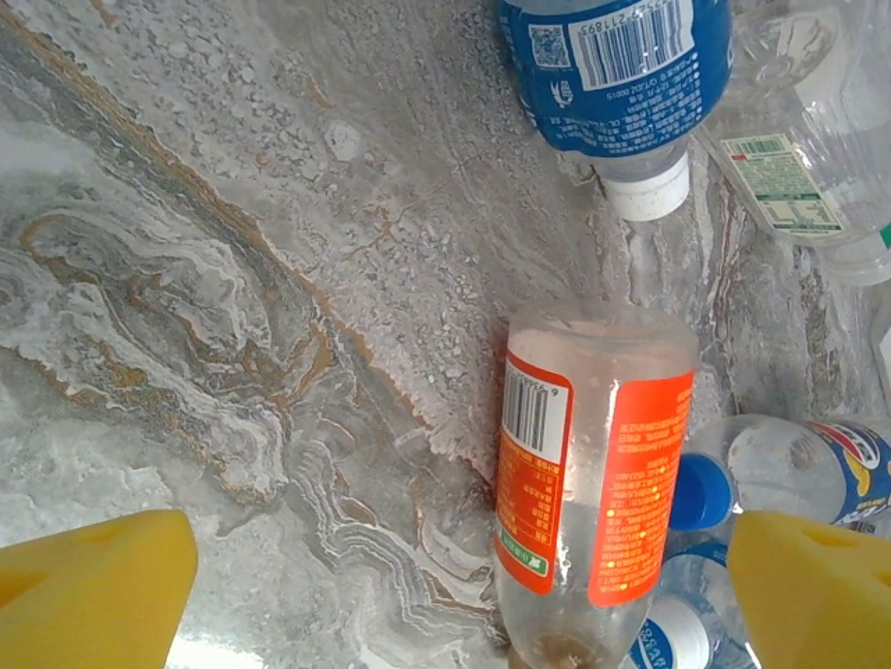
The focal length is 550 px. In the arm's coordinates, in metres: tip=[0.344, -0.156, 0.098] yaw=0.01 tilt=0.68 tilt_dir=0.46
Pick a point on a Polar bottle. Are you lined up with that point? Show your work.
Polar bottle: pixel (599, 375)
Spot straight below the gripper: (291, 417)
Gap right in the image ~ 0.064 m
Gap up in the image ~ 0.015 m
Image right, in the arm's axes = (cos(yaw), sin(yaw)) = (cos(0.01), sin(0.01)) = (1.000, 0.010)
Image up, in the arm's axes = (-sin(yaw), cos(yaw)) = (-0.010, 1.000)
Move = gap right * image right + gap up * image up = 0.064 * (1.000, 0.010) + 0.015 * (-0.010, 1.000) = (0.064, 0.016) m
Target = tip + move = (0.344, -0.156) + (0.064, 0.016) = (0.408, -0.140) m
Distance to move = sqrt(0.064**2 + 0.016**2) = 0.066 m
Lined up (within 0.02 m)? 0.066 >= 0.02, so no
